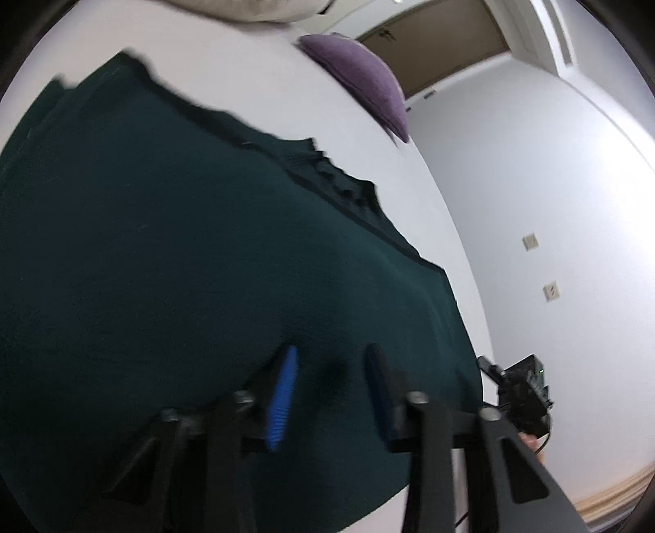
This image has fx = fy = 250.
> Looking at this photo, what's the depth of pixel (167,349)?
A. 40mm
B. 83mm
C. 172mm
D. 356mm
B.
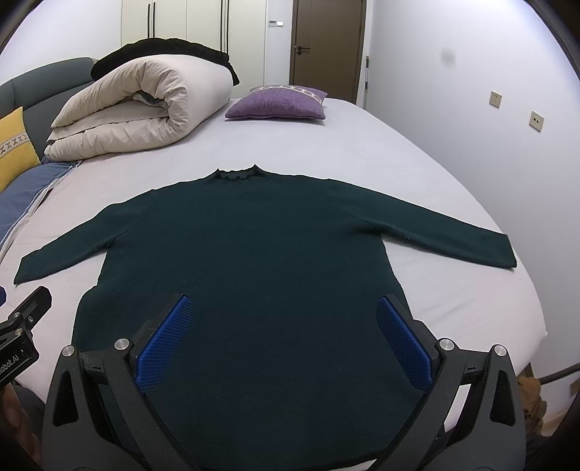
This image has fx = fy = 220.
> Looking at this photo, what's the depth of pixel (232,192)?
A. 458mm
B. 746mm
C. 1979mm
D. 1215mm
A.
